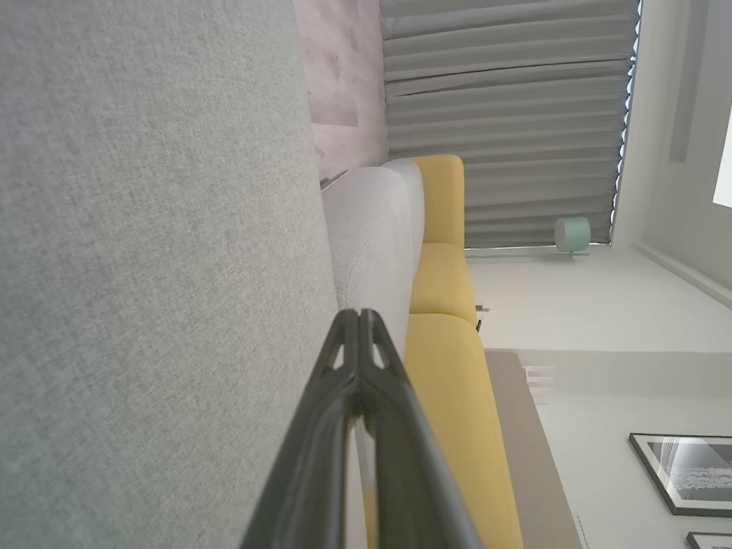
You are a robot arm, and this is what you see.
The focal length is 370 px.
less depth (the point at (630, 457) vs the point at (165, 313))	The point at (165, 313)
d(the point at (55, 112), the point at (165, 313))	7.5 cm
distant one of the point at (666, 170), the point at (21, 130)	The point at (666, 170)
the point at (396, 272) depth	102.2 cm
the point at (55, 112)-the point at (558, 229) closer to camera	The point at (55, 112)
